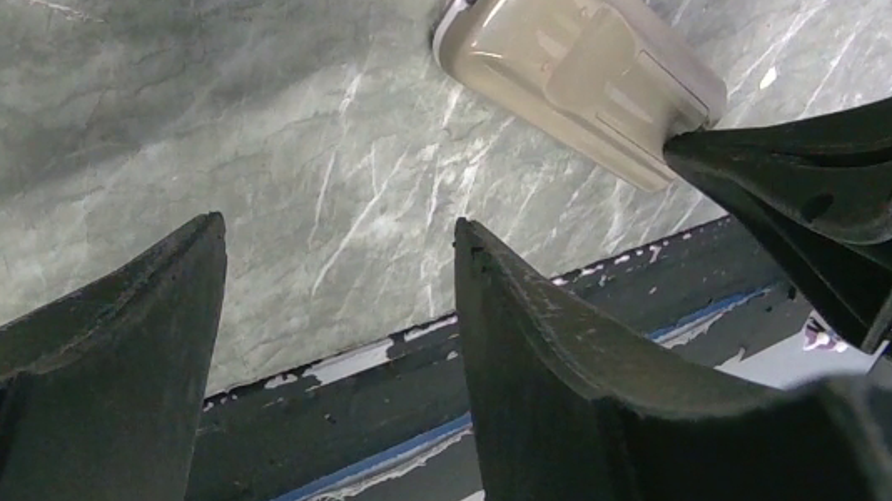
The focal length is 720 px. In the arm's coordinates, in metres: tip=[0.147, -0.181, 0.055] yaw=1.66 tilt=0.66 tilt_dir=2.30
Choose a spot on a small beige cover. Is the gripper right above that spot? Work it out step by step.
Small beige cover: pixel (553, 40)
Where the gripper would land: (245, 137)
Error right in the image ≈ 0.082 m
Error up in the image ≈ 0.018 m
Image right, in the arm's axes = (cos(yaw), sin(yaw)) = (cos(1.66), sin(1.66)) = (-0.089, 0.996)
Image up, in the arm's axes = (-sin(yaw), cos(yaw)) = (-0.996, -0.089)
Move = error right × image right + error up × image up = 0.082 × (-0.089, 0.996) + 0.018 × (-0.996, -0.089) = (-0.025, 0.080) m
Target = tip + move = (0.147, -0.181) + (-0.025, 0.080) = (0.122, -0.101) m
Length of the move = √((-0.025)² + 0.080²) = 0.084 m
Lined up (within 0.02 m)? 0.084 ≥ 0.02, so no
